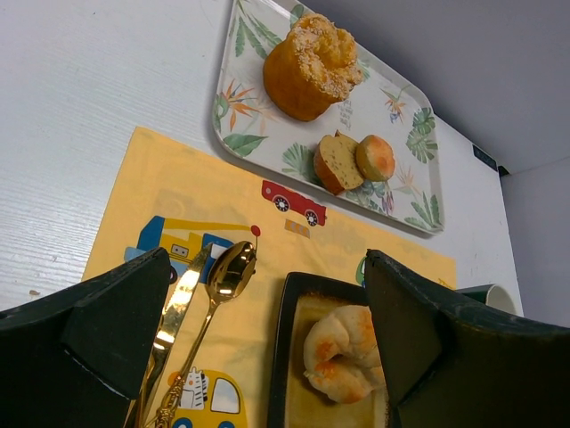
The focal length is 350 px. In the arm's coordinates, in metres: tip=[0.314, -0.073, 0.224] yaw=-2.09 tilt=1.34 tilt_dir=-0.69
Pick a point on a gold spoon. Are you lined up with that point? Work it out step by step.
Gold spoon: pixel (227, 272)
Where the gripper would land if it went straight down: (134, 310)
Gap right in the image ≈ 0.075 m
Gap up in the image ≈ 0.040 m
Image right, in the arm's axes = (cos(yaw), sin(yaw)) = (cos(-2.09), sin(-2.09)) = (-0.496, -0.868)
Image up, in the arm's axes = (-sin(yaw), cos(yaw)) = (0.868, -0.496)
Move = gap right × image right + gap up × image up = 0.075 × (-0.496, -0.868) + 0.040 × (0.868, -0.496) = (-0.002, -0.085) m
New position = tip + move = (0.314, -0.073) + (-0.002, -0.085) = (0.312, -0.158) m
Distance to move = √((-0.002)² + (-0.085)²) = 0.085 m
Lined up (within 0.02 m)? 0.085 ≥ 0.02, so no
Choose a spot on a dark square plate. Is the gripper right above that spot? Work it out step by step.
Dark square plate: pixel (283, 357)
Where the gripper would land if it went straight down: (134, 310)
Gap right in the image ≈ 0.146 m
Gap up in the image ≈ -0.036 m
Image right, in the arm's axes = (cos(yaw), sin(yaw)) = (cos(-2.09), sin(-2.09)) = (-0.496, -0.868)
Image up, in the arm's axes = (-sin(yaw), cos(yaw)) = (0.868, -0.496)
Move = gap right × image right + gap up × image up = 0.146 × (-0.496, -0.868) + (-0.036) × (0.868, -0.496) = (-0.104, -0.109) m
New position = tip + move = (0.314, -0.073) + (-0.104, -0.109) = (0.210, -0.182) m
Distance to move = √((-0.104)² + (-0.109)²) = 0.151 m
Lined up (within 0.02 m)? 0.151 ≥ 0.02, so no
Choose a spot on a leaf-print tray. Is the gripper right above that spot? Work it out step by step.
Leaf-print tray: pixel (233, 89)
Where the gripper would land if it went straight down: (134, 310)
Gap right in the image ≈ 0.070 m
Gap up in the image ≈ 0.272 m
Image right, in the arm's axes = (cos(yaw), sin(yaw)) = (cos(-2.09), sin(-2.09)) = (-0.496, -0.868)
Image up, in the arm's axes = (-sin(yaw), cos(yaw)) = (0.868, -0.496)
Move = gap right × image right + gap up × image up = 0.070 × (-0.496, -0.868) + 0.272 × (0.868, -0.496) = (0.201, -0.196) m
New position = tip + move = (0.314, -0.073) + (0.201, -0.196) = (0.515, -0.269) m
Distance to move = √(0.201² + (-0.196)²) = 0.281 m
Lined up (within 0.02 m)? 0.281 ≥ 0.02, so no
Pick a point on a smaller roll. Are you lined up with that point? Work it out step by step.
Smaller roll: pixel (376, 157)
Where the gripper would land if it went straight down: (134, 310)
Gap right in the image ≈ 0.252 m
Gap up in the image ≈ 0.210 m
Image right, in the arm's axes = (cos(yaw), sin(yaw)) = (cos(-2.09), sin(-2.09)) = (-0.496, -0.868)
Image up, in the arm's axes = (-sin(yaw), cos(yaw)) = (0.868, -0.496)
Move = gap right × image right + gap up × image up = 0.252 × (-0.496, -0.868) + 0.210 × (0.868, -0.496) = (0.057, -0.323) m
New position = tip + move = (0.314, -0.073) + (0.057, -0.323) = (0.371, -0.396) m
Distance to move = √(0.057² + (-0.323)²) = 0.328 m
Lined up (within 0.02 m)? 0.328 ≥ 0.02, so no
